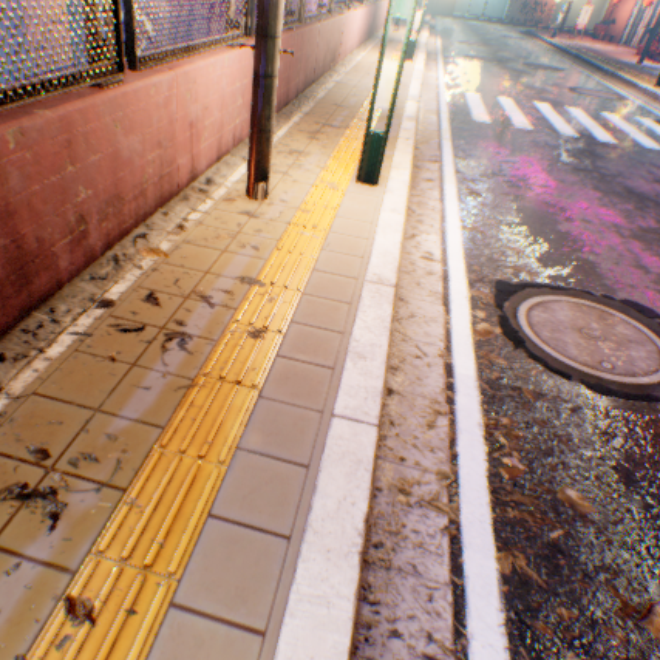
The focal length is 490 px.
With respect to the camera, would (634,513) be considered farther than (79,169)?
No

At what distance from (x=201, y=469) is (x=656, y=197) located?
7.24m

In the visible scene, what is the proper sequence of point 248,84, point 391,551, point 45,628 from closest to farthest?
point 45,628 < point 391,551 < point 248,84

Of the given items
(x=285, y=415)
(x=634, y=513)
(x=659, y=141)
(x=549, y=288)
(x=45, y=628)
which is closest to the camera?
(x=45, y=628)

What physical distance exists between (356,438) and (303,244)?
1953mm

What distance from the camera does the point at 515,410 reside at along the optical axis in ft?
9.83

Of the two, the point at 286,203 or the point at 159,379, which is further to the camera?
the point at 286,203

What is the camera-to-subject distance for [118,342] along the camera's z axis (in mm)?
2586

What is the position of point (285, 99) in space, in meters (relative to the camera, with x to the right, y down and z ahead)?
(-0.69, -3.41, 7.28)

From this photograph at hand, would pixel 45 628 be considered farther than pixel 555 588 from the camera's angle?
No

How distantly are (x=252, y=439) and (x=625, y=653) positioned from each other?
5.34 ft

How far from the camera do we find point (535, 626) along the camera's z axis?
199 cm

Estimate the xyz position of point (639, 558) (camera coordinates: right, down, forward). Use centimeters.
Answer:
(134, 100, 232)

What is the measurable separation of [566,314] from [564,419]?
1.28 metres

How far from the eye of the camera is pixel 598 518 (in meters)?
2.46

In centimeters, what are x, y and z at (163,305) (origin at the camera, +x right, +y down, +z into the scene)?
(-102, -15, 293)

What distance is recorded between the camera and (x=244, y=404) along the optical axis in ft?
7.74

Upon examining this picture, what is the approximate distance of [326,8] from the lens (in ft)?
28.5

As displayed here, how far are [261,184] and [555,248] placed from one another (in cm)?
292

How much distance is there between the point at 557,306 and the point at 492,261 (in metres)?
0.74

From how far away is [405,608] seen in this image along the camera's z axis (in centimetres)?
193

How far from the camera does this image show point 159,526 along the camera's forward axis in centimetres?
179

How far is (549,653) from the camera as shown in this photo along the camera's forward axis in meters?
1.92
